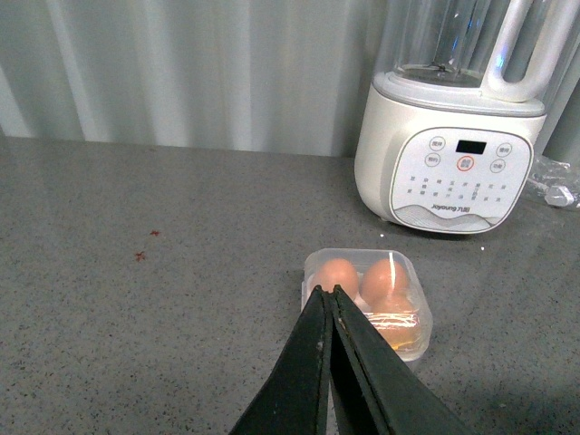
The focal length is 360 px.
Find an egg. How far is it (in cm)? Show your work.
Position in the image: (337, 271)
Endpoints: (317, 271), (358, 281)
Size in pixels = √((358 − 317)² + (281 − 271)²) = 42 px
Real size ≈ 3.6 cm
Distance from the camera = focal length × real size ÷ size in pixels = 360 × 3.6 ÷ 42 = 30.9 cm
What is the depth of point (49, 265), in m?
0.392
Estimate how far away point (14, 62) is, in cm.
62.8
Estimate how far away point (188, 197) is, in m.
0.541
